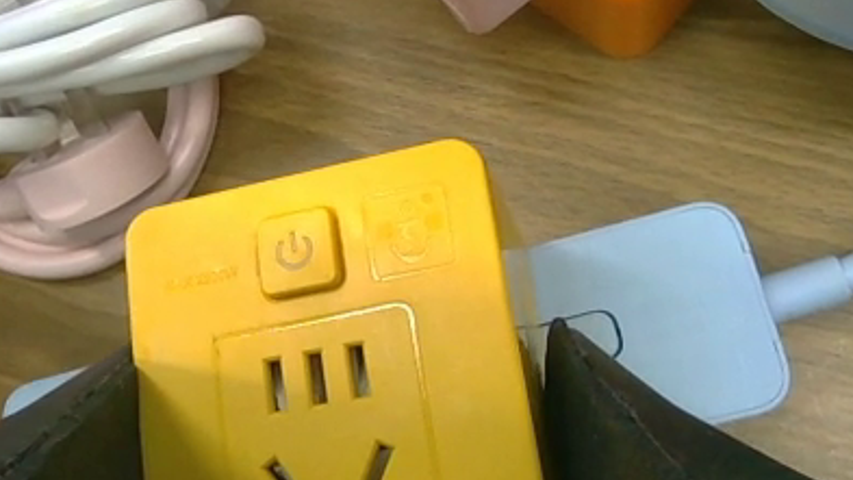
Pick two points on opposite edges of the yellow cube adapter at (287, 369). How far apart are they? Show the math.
Physical size ≈ 5.5 cm
Edges: (141, 386), (523, 342)
Size in the image = √((523 - 141)² + (386 - 342)²) = 385 px
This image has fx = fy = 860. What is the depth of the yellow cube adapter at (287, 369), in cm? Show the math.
Depth = focal length · physical size / size in the image = 860 · 5.5 / 385 = 12.3 cm
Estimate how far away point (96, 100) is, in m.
0.210
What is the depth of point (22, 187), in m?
0.212
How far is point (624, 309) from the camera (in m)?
0.172
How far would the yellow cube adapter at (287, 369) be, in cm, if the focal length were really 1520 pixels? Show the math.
Depth = focal length · physical size / size in the image = 1520 · 5.5 / 385 = 21.7 cm
